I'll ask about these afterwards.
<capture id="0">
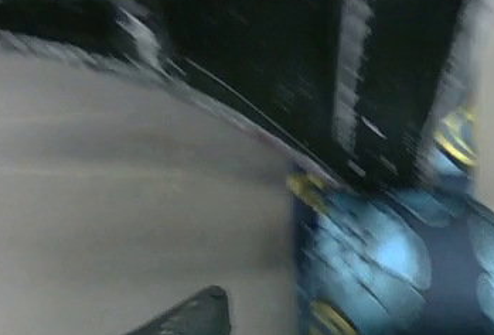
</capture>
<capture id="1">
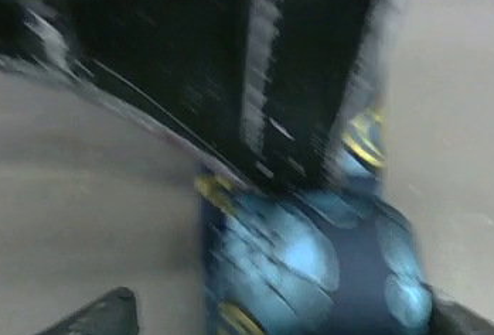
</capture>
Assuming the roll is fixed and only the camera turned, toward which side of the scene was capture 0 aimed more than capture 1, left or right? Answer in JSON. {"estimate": "left"}
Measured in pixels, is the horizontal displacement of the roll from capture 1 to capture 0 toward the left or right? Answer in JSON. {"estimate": "right"}
